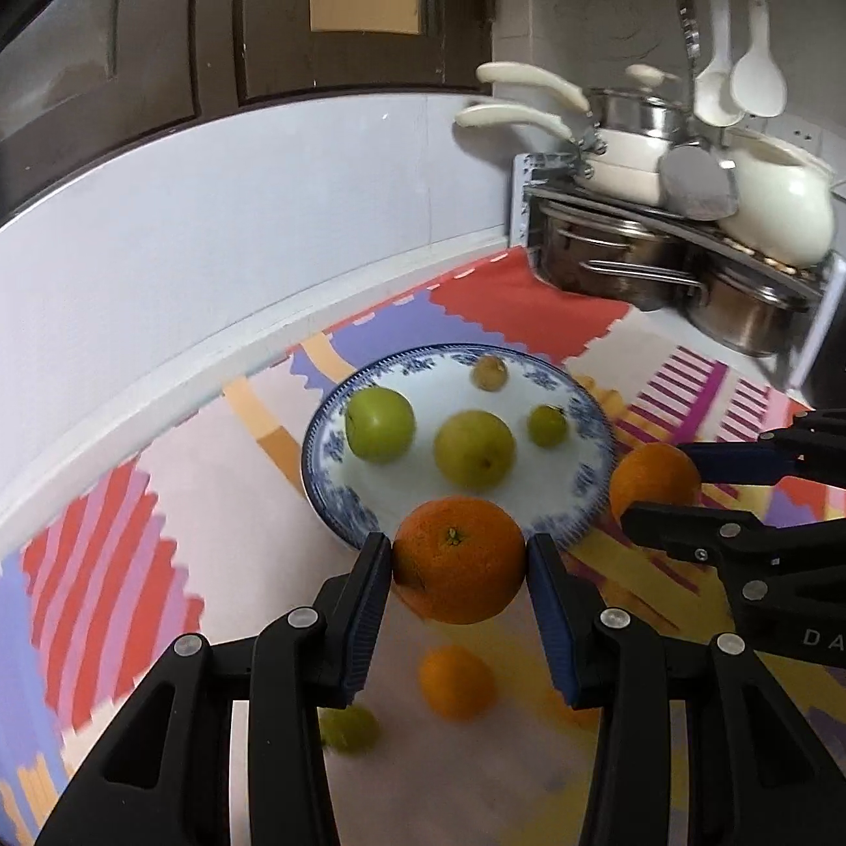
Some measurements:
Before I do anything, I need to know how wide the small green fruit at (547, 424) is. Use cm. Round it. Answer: Probably around 3 cm.
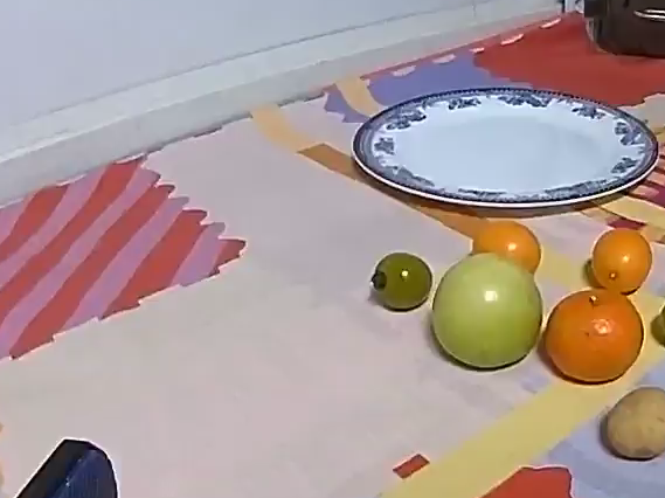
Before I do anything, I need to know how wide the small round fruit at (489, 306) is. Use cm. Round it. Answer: Probably around 5 cm.
